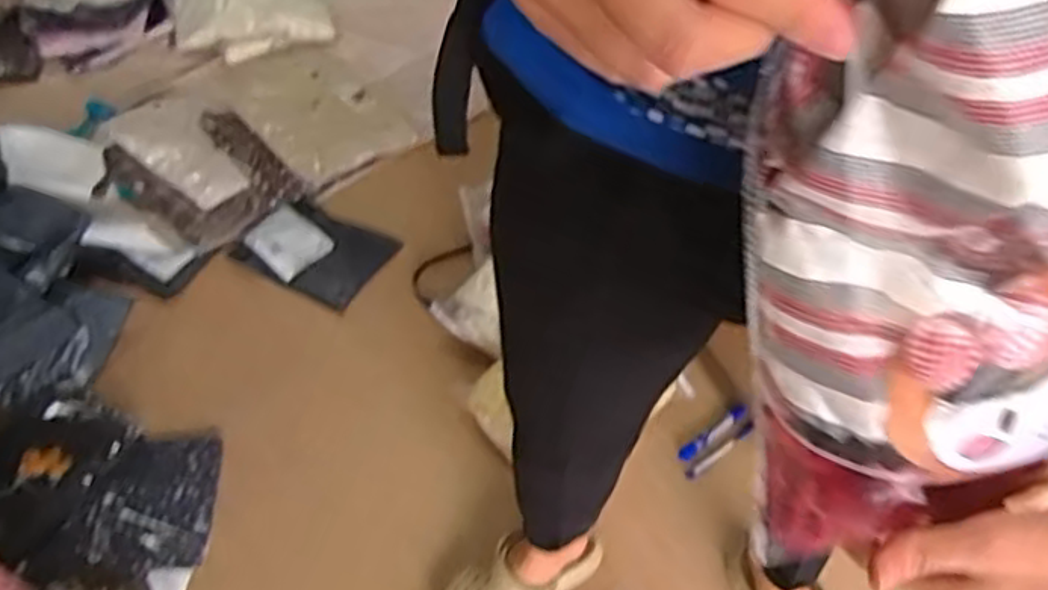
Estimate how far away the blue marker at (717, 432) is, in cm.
135.3
